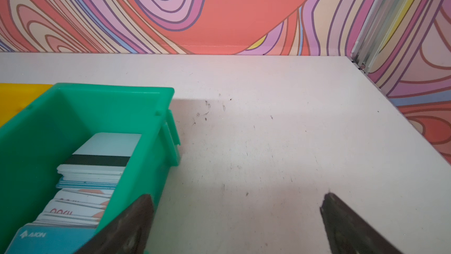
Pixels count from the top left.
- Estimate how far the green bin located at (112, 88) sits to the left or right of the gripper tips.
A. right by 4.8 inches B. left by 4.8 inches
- B
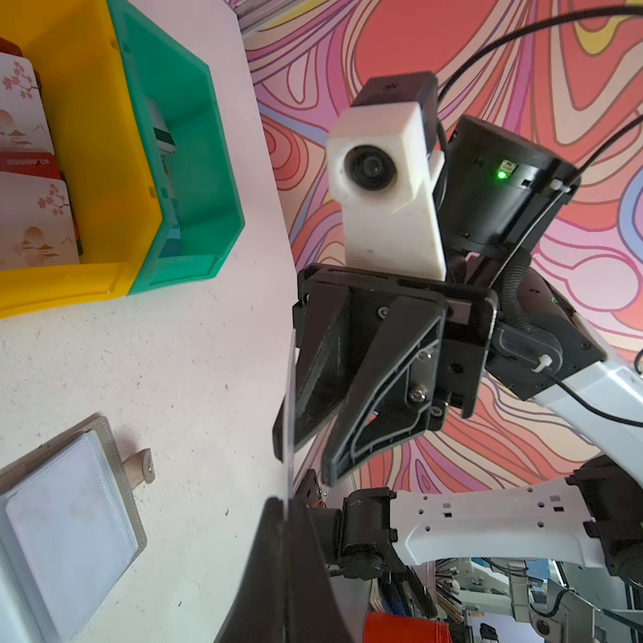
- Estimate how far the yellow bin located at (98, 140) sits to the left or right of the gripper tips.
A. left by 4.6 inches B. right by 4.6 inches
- A
